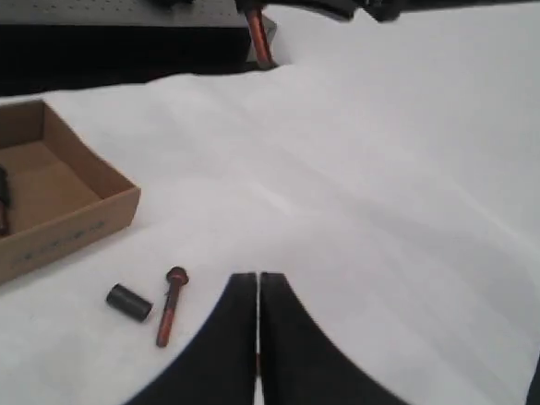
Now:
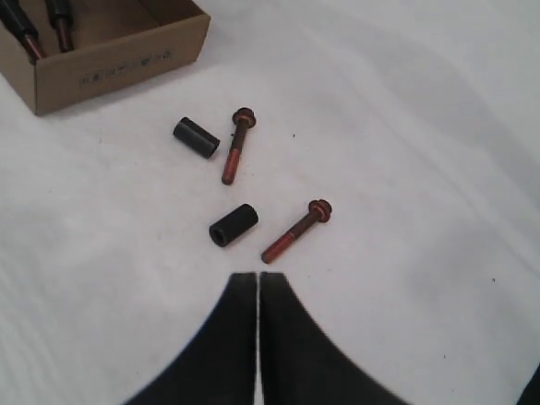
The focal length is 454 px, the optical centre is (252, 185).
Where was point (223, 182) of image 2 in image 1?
[158, 345]
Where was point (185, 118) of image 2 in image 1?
[117, 285]
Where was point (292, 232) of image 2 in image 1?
hidden
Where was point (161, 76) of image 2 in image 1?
[95, 243]
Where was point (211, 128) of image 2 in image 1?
[145, 291]
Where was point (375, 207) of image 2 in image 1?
hidden
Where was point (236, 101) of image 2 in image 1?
[170, 258]
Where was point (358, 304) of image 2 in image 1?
out of view
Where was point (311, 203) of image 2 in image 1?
hidden
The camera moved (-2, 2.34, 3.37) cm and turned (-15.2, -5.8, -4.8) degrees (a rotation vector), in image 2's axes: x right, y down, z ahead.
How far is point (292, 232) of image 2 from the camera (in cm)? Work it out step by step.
Same point in image 1: hidden, so can't triangulate
Depth: about 33.6 cm
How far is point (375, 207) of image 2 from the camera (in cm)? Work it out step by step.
Same point in image 1: hidden, so can't triangulate
Depth: about 39.6 cm
